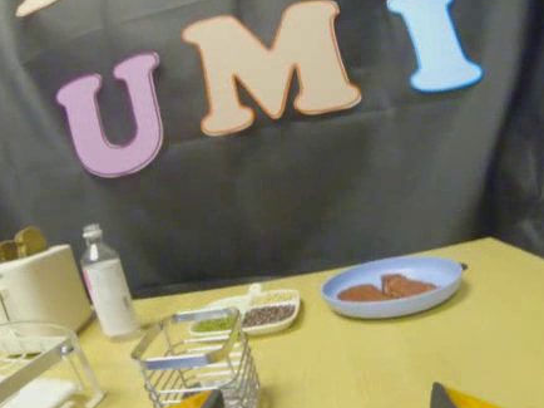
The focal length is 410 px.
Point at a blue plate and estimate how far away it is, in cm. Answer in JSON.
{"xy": [435, 271], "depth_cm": 57.8}
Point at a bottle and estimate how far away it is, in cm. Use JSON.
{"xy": [100, 261], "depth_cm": 52.9}
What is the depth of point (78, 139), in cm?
85.3
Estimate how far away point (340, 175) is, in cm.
85.9
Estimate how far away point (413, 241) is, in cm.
84.9
